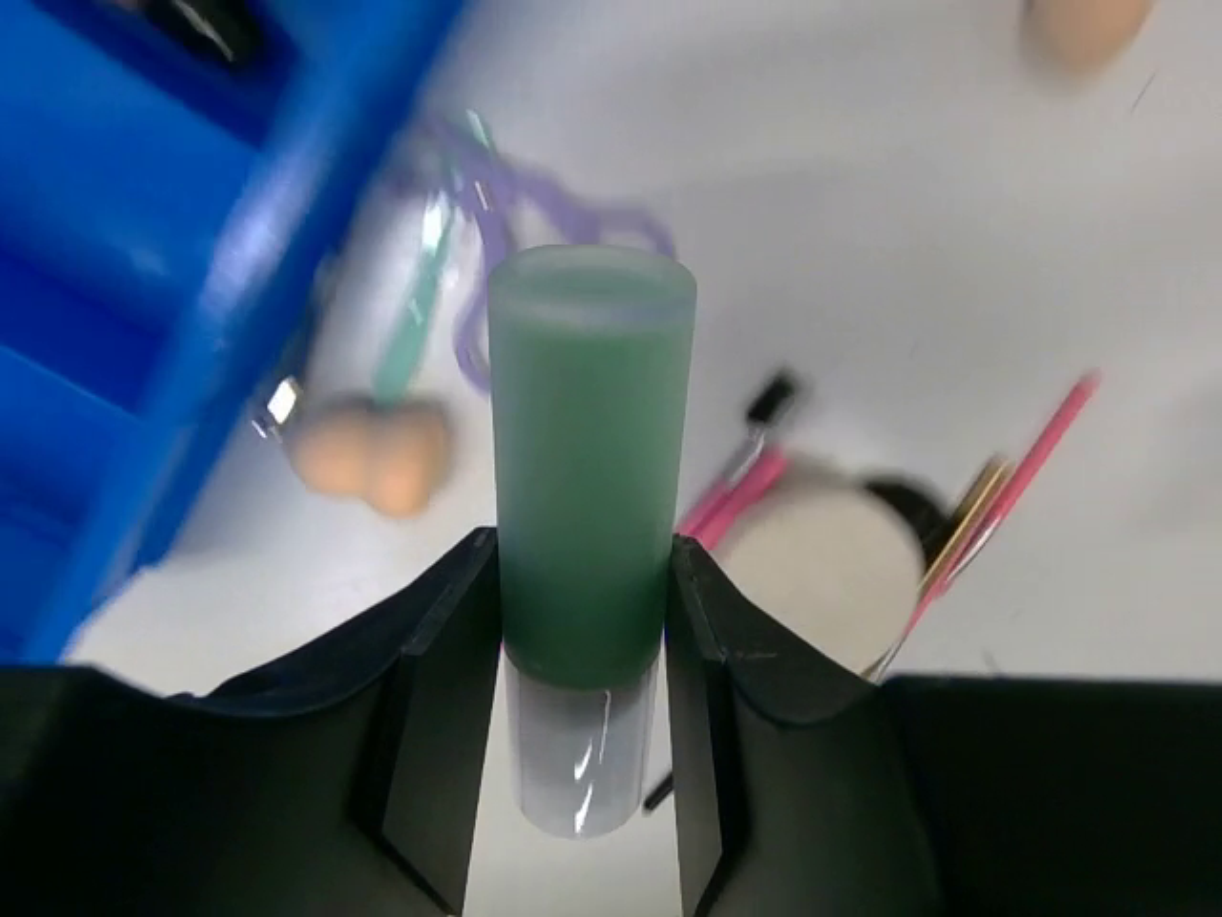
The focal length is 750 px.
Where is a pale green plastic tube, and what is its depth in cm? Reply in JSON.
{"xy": [592, 323], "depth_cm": 10.2}
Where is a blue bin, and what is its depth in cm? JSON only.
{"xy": [180, 191], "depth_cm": 24.0}
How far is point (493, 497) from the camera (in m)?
0.290
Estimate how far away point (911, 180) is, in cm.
26.1
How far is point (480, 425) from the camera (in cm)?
27.9
